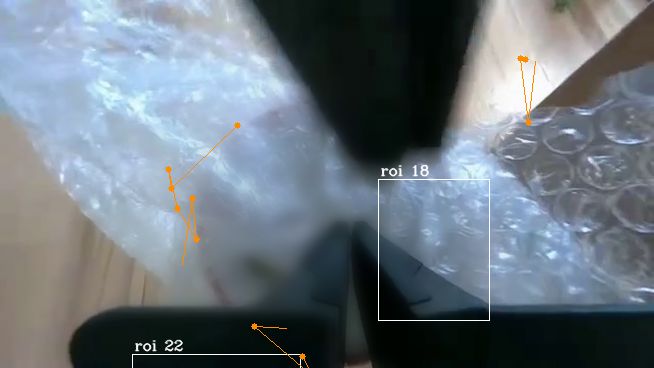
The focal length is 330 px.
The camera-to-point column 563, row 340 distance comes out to 3.5 centimetres.
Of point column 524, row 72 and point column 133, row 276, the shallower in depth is point column 133, row 276.
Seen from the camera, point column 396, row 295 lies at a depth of 6.2 centimetres.
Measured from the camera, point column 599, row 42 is 24.8 centimetres away.
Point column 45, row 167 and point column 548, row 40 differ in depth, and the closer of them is point column 45, row 167.
